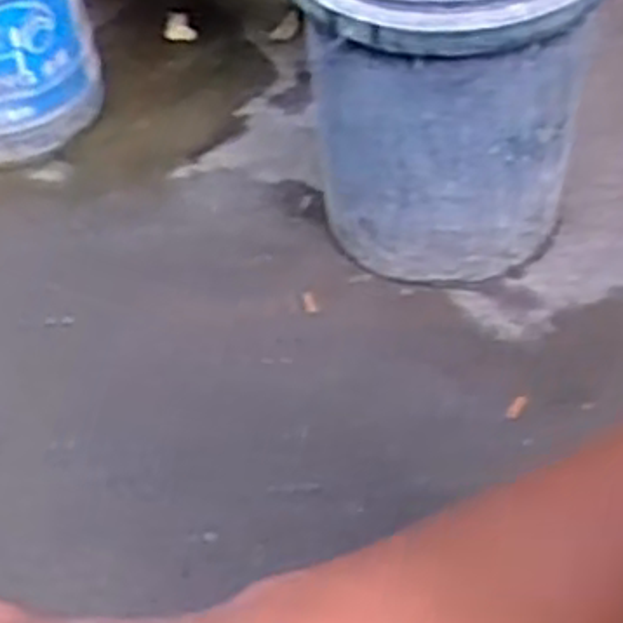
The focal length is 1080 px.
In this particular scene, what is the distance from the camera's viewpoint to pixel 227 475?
1064 millimetres

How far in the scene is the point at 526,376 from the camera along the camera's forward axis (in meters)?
1.155

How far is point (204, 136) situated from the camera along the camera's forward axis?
5.027 feet

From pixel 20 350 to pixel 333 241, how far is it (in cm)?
38.3

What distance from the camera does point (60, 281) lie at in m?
1.321

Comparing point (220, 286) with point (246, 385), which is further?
point (220, 286)

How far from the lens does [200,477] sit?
1.070 meters

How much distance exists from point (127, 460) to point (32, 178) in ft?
1.766

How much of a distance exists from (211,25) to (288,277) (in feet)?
1.904

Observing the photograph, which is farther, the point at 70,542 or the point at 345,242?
the point at 345,242

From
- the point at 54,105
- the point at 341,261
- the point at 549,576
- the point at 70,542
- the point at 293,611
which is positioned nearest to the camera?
the point at 293,611

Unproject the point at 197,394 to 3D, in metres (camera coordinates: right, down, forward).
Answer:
(-0.122, 0.088, 1.149)

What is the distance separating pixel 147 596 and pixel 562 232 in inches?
25.23

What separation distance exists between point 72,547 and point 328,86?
1.723 feet

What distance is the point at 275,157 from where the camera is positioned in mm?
1438

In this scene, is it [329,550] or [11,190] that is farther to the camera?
[11,190]

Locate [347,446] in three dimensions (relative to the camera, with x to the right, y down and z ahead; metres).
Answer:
(0.036, 0.135, 1.081)

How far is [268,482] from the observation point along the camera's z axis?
1.055 metres

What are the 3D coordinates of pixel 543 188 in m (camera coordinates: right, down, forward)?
(0.252, -0.133, 1.209)

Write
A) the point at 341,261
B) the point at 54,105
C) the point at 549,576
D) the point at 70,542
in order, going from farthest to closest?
the point at 54,105
the point at 341,261
the point at 70,542
the point at 549,576

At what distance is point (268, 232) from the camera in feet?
4.528

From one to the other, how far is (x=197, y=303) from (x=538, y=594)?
991mm

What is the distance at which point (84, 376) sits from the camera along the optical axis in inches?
46.80
